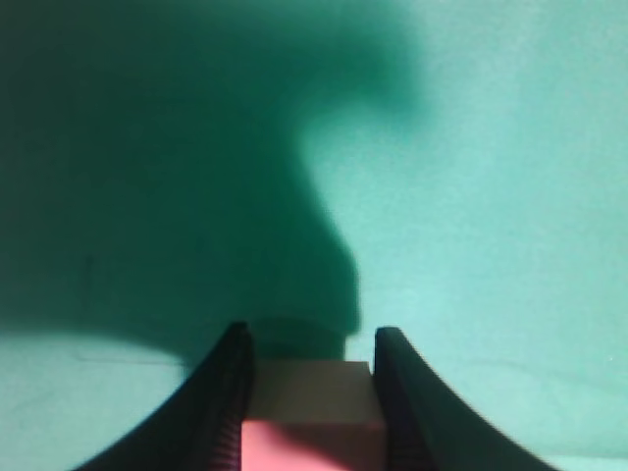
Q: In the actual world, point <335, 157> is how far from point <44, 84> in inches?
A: ~3 inches.
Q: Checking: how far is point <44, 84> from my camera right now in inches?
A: ~4 inches.
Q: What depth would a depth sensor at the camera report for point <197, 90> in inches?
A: ~5 inches.
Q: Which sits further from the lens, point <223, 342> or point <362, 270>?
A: Point <362, 270>.
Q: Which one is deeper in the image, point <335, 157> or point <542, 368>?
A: Point <542, 368>.
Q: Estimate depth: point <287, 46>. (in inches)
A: ~5 inches.
